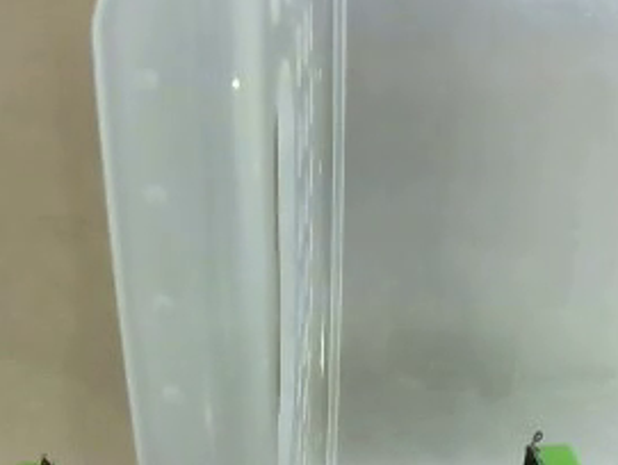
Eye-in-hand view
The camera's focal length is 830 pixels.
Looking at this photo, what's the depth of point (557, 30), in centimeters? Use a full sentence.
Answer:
Seen from the camera, point (557, 30) lies at a depth of 13.7 centimeters.
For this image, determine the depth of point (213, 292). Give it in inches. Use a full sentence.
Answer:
From where the picture was taken, point (213, 292) is about 3.1 inches away.
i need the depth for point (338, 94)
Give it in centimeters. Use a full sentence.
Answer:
The distance between the lens and point (338, 94) is 14.3 centimeters.
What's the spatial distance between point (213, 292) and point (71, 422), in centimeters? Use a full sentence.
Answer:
The straight-line distance between point (213, 292) and point (71, 422) is 11.1 centimeters.
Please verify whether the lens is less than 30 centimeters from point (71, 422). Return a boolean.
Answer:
true
